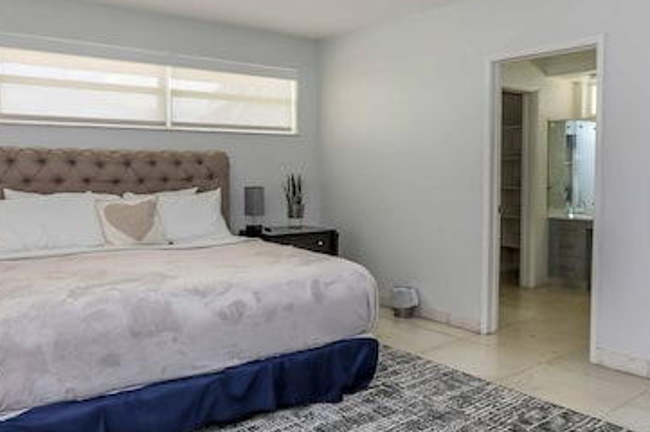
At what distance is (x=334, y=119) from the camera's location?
582 cm

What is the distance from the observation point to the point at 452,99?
4714 millimetres

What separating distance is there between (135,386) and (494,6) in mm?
3534

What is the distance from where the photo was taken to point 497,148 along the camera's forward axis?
14.9 feet

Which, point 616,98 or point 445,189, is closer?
point 616,98

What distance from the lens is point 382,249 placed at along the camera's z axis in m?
5.39

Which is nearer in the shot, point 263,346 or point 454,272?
point 263,346

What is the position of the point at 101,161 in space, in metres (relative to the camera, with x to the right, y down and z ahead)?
(-1.68, -0.41, 4.47)

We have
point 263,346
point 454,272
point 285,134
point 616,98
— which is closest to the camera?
point 263,346

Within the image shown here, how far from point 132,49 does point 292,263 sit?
8.18ft

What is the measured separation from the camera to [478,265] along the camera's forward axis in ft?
15.0

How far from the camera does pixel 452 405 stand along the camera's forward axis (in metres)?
3.12

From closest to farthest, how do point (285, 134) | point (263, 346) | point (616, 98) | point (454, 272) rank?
point (263, 346)
point (616, 98)
point (454, 272)
point (285, 134)

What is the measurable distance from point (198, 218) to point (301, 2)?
1.79 metres

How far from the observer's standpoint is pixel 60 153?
14.1 ft

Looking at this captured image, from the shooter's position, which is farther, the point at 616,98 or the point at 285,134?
the point at 285,134

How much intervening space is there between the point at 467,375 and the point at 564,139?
12.9 feet

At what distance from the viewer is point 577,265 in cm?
660

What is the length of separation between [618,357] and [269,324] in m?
2.33

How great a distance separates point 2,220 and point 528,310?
4294mm

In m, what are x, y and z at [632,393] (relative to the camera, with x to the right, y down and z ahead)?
(1.72, 1.00, 3.36)

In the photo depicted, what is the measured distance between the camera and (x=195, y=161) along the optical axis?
16.2 ft

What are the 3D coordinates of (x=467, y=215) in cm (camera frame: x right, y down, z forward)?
(109, 0, 465)
